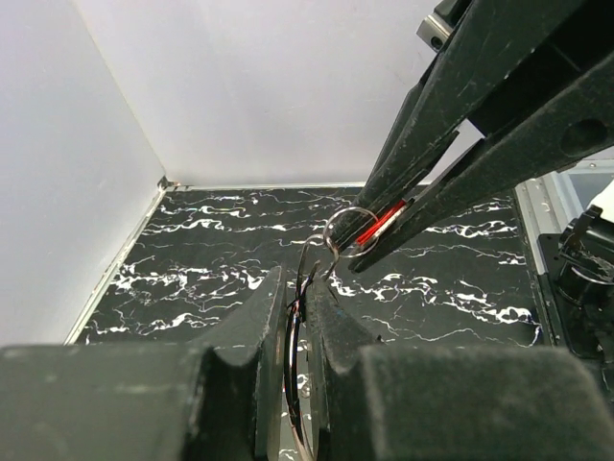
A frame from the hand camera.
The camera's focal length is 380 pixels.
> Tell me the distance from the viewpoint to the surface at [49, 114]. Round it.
62 centimeters
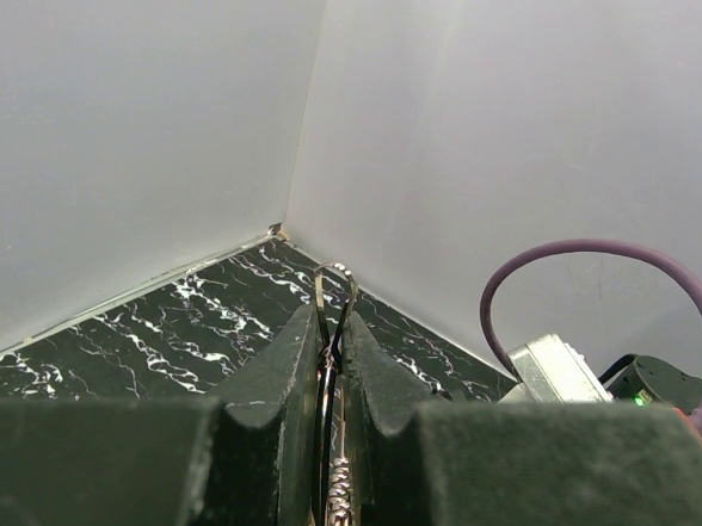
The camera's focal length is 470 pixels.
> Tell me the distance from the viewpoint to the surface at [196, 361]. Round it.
64 centimeters
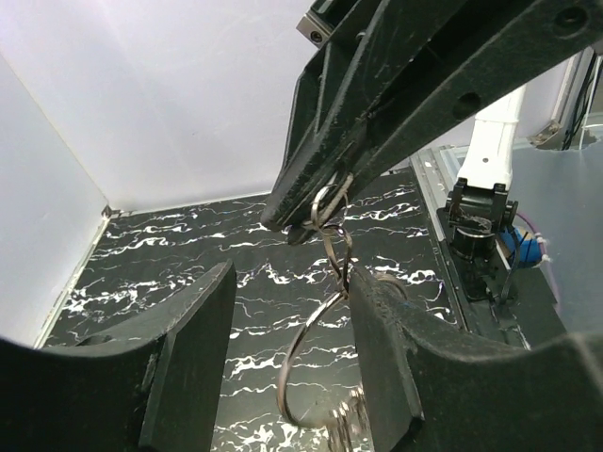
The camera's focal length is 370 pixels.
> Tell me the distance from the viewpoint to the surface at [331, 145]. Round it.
12 centimeters
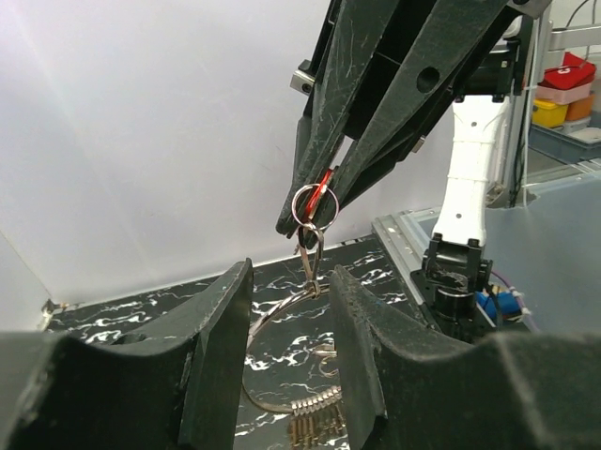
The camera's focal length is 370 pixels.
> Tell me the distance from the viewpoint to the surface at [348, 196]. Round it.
17 centimeters
